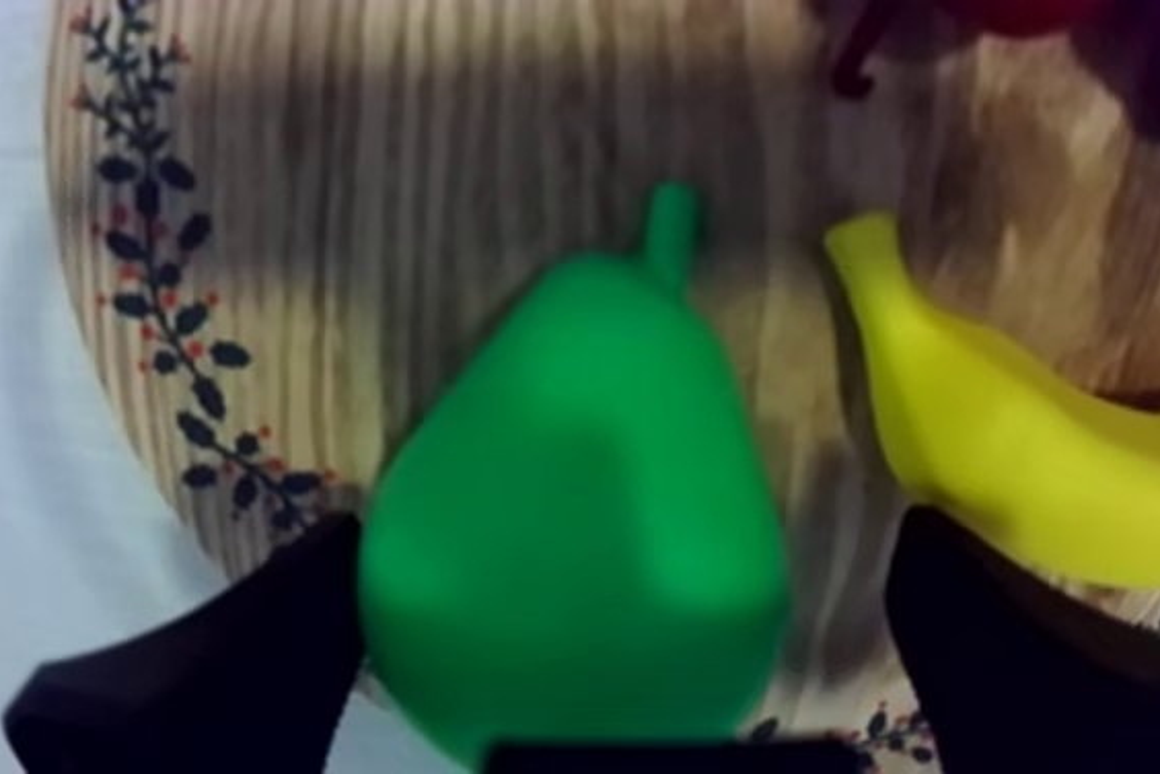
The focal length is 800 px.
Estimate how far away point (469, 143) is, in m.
0.128
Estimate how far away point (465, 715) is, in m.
0.099
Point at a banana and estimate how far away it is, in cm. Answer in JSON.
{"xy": [1082, 464], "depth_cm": 12.5}
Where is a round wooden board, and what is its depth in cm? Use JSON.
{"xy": [342, 225], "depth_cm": 13.0}
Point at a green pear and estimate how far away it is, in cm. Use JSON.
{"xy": [578, 538], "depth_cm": 9.6}
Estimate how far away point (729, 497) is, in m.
0.103
